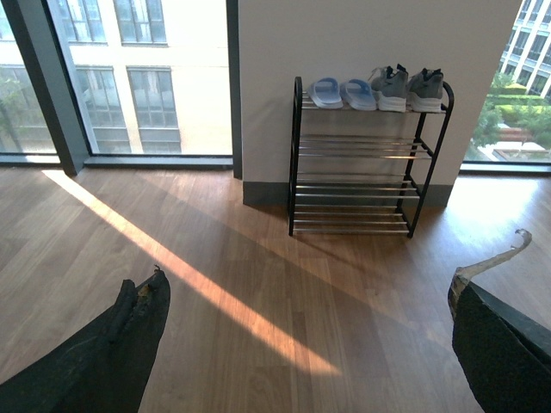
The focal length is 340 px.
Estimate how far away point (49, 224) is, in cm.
130.4
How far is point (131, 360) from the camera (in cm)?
7.9
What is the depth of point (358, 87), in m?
1.078
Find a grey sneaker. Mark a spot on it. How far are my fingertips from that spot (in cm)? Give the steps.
Where the fingertips would meet: at (305, 283), depth ~ 10.2 cm
Grey sneaker: at (389, 86), depth ~ 103.0 cm
Forward = object depth - fingertip depth = 103.0 - 10.2 = 92.8 cm
Right of the fingertips ~ 33.5 cm
Down from the fingertips ~ -39.8 cm
Total distance = sqrt(forward**2 + right**2 + down**2) = sqrt(92.8**2 + 33.5**2 + (-39.8)**2) = 106.4 cm
